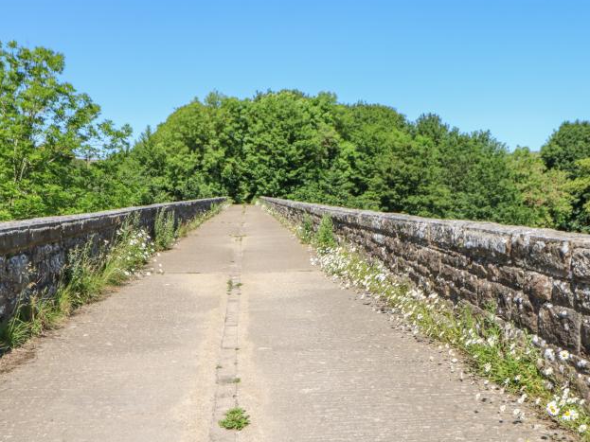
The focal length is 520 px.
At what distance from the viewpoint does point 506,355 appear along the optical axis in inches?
145

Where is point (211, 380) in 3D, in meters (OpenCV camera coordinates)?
(-0.59, 1.12, 3.64)

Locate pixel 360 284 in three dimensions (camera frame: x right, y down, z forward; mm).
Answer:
(887, 862, 7063)

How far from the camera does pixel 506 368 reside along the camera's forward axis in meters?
3.54

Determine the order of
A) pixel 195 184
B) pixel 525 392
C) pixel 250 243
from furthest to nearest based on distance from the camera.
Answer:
pixel 195 184 > pixel 250 243 > pixel 525 392

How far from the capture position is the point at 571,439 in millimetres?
2757

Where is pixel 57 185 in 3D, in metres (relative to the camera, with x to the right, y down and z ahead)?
(-9.01, -1.33, 19.41)

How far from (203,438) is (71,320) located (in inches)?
120

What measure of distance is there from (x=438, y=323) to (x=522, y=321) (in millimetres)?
1127

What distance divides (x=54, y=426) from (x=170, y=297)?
11.7 feet

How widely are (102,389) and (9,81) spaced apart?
2273 cm

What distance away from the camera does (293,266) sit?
353 inches

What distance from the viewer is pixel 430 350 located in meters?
4.35

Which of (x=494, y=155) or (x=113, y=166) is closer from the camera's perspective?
(x=113, y=166)

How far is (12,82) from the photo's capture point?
22.0 metres

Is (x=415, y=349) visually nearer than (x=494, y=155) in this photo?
Yes

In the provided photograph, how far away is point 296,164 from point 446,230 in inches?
2083

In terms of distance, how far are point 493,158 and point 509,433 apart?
2417 inches

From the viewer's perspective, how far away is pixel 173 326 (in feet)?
16.8

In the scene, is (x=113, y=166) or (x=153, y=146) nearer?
(x=113, y=166)

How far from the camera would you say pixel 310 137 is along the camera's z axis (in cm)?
5732

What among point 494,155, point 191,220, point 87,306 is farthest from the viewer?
point 494,155

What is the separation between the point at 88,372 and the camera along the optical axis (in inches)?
148
